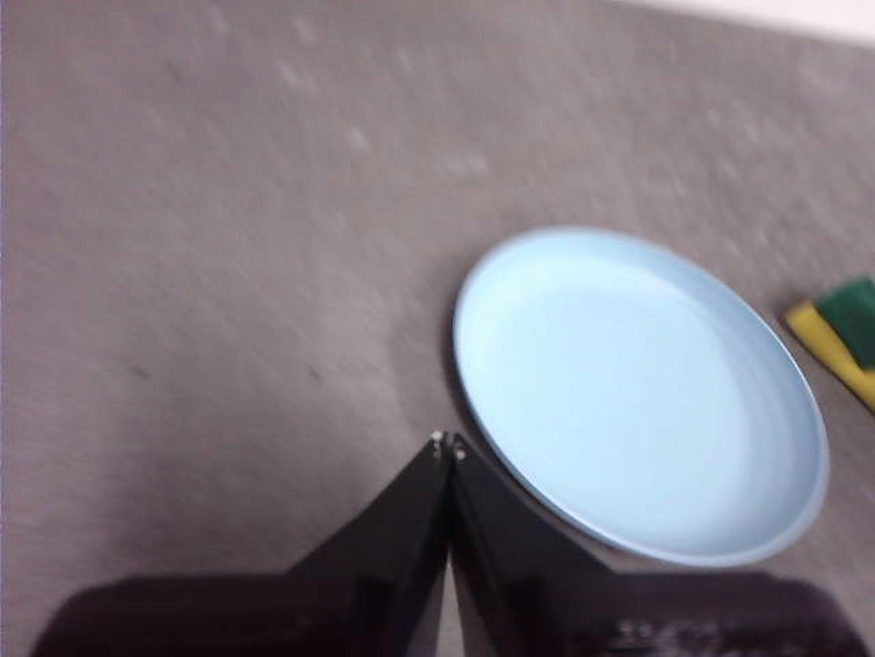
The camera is 248 mm above the table.
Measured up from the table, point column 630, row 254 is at 24 mm.
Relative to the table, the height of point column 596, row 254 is 20 mm.
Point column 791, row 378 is 24 mm above the table.
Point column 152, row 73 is 0 mm above the table.
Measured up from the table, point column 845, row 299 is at 37 mm.
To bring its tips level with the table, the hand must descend 133 mm.
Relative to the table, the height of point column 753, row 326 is 24 mm.
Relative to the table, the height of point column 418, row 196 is 0 mm.
